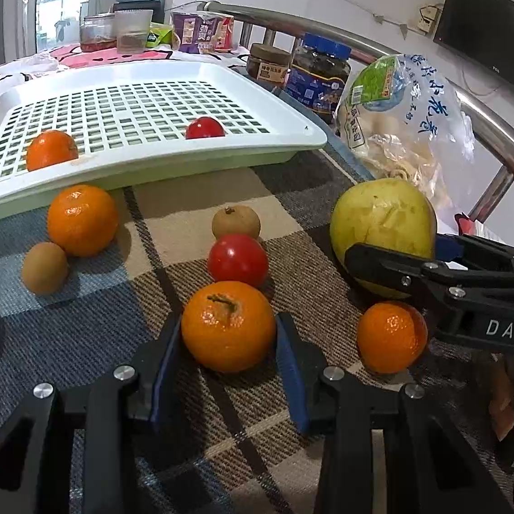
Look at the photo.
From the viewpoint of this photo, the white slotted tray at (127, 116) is twenty-four centimetres away.
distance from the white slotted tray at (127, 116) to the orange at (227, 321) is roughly twenty-three centimetres
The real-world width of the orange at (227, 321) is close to four centimetres.
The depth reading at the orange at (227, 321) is ten centimetres.
